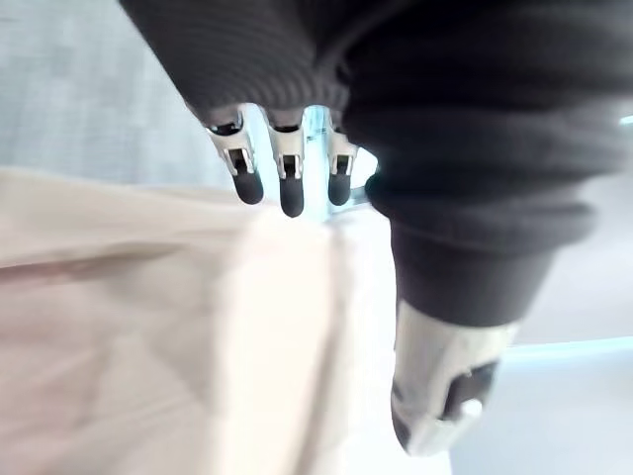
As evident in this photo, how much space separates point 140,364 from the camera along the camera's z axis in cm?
18.6

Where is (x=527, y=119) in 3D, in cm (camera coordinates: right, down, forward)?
(3.2, -2.0, 4.7)

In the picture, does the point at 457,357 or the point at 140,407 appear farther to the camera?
the point at 140,407

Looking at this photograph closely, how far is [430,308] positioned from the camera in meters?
0.069

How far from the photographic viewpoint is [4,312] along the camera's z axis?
14.2cm

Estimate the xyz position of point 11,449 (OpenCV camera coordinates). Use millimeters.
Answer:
(-158, 102, 147)

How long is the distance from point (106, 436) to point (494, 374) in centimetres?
20.8

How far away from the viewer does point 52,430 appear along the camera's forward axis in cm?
16.0

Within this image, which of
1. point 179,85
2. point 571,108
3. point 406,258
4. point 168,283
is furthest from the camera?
point 168,283

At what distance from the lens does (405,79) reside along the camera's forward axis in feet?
0.177

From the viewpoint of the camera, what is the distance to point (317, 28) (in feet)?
0.202

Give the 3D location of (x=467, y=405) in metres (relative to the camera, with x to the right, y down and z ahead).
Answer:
(0.039, 0.043, 0.082)

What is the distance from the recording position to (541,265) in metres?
0.061

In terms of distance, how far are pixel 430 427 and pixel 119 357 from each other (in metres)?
0.177

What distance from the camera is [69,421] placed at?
16.6cm

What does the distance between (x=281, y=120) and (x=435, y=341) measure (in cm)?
11.0

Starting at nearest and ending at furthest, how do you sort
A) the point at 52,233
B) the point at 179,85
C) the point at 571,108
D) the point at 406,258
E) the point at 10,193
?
the point at 571,108, the point at 406,258, the point at 179,85, the point at 10,193, the point at 52,233

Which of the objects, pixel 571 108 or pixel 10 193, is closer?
pixel 571 108

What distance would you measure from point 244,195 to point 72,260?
0.107m

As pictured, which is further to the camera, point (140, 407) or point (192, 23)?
point (140, 407)

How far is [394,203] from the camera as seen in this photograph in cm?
6.4

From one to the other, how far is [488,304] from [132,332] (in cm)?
20.6

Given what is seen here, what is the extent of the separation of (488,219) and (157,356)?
0.740ft
